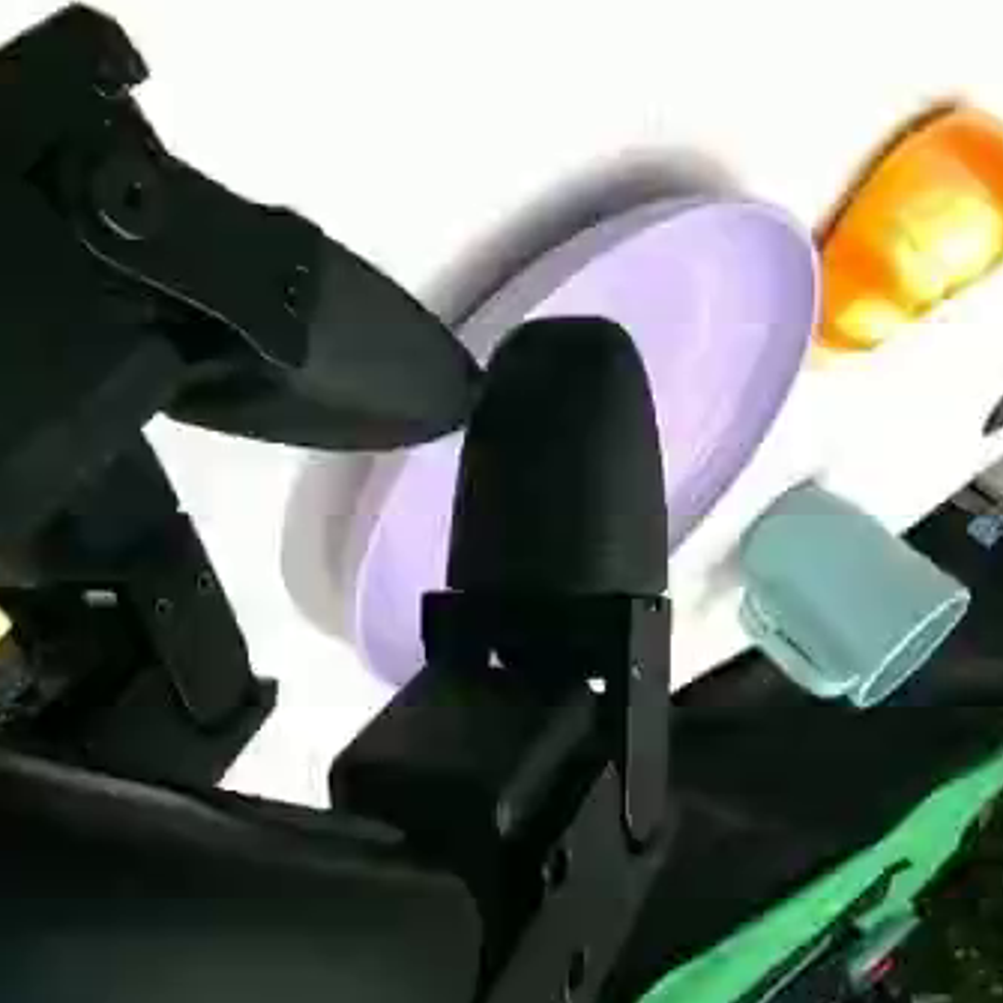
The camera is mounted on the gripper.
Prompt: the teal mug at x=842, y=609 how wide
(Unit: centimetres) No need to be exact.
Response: around 11 cm

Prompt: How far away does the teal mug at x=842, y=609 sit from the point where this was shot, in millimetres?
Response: around 559 mm

